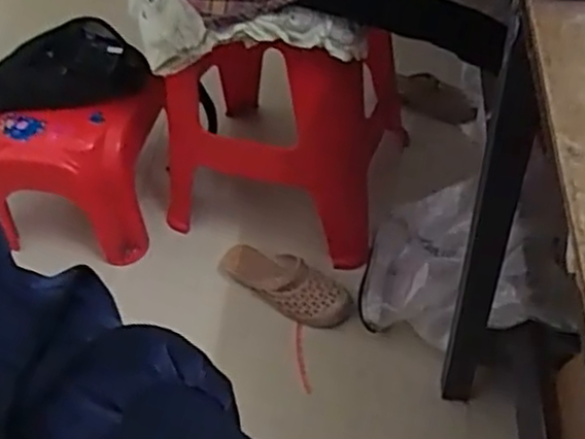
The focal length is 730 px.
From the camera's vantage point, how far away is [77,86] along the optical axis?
4.044 feet

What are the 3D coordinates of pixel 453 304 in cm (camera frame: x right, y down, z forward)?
(23.5, 12.4, 106.5)

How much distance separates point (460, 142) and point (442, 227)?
408 mm

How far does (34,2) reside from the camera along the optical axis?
6.198ft

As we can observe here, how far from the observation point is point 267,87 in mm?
1511

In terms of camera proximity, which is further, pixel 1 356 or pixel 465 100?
pixel 465 100

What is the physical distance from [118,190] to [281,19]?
467 millimetres

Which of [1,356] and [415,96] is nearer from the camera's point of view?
[1,356]

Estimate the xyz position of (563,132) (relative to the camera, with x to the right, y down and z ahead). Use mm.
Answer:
(153, -49, 412)

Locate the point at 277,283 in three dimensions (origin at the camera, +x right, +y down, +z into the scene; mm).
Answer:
(-24, 103, 1173)

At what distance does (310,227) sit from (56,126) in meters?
0.47

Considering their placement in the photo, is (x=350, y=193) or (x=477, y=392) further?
(x=350, y=193)

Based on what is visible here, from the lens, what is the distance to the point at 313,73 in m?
1.07

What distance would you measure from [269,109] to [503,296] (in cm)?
73.9

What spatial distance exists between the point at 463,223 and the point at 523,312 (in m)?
0.19

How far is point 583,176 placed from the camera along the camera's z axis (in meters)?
0.39

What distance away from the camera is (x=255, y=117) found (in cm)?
157.8

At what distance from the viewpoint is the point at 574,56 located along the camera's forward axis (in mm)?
464

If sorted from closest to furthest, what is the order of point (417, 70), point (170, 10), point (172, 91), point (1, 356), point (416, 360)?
1. point (1, 356)
2. point (170, 10)
3. point (416, 360)
4. point (172, 91)
5. point (417, 70)

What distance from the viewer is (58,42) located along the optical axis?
123.7 centimetres

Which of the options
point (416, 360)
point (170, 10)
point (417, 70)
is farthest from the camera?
point (417, 70)

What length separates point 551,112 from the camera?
42.4 centimetres

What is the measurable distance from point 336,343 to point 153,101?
1.694 ft
